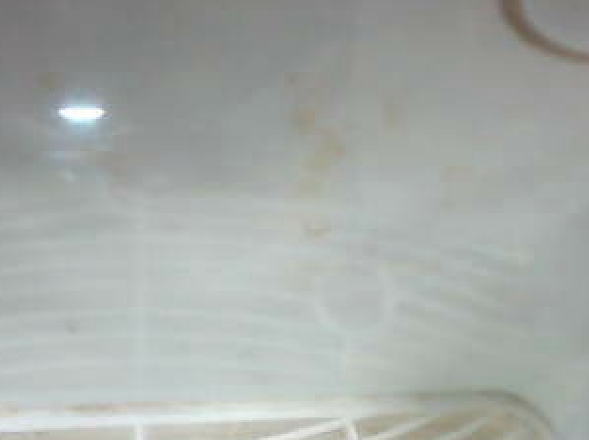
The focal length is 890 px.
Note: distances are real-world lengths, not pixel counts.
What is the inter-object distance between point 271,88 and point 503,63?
26 millimetres

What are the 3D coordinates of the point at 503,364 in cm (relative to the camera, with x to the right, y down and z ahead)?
(5.1, 3.5, 21.5)

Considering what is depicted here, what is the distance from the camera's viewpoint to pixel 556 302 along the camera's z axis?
0.174 meters

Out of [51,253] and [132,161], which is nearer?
[132,161]

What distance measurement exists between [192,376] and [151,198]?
0.094 m

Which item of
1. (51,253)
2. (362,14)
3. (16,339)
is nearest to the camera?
(362,14)

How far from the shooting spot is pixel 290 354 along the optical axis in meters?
0.197

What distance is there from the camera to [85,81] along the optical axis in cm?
9.7

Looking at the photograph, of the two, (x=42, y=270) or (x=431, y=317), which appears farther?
(x=431, y=317)

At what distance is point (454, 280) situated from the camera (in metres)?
0.159

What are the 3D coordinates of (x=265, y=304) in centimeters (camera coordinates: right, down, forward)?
(-0.6, 1.6, 16.6)

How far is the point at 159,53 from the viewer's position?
0.093 metres

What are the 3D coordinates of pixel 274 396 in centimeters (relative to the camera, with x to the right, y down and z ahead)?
(-0.5, 4.6, 23.0)

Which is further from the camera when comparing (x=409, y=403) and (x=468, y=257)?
(x=409, y=403)

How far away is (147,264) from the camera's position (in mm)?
145

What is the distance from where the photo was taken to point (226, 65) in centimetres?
9.6

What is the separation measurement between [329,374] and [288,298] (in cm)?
5.8

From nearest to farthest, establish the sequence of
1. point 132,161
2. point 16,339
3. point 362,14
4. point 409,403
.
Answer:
1. point 362,14
2. point 132,161
3. point 16,339
4. point 409,403

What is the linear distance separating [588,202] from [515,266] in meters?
0.025

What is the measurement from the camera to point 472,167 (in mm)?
120

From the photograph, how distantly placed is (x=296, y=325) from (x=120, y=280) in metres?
0.042

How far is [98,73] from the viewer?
3.78 inches

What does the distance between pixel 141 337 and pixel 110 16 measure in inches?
4.04
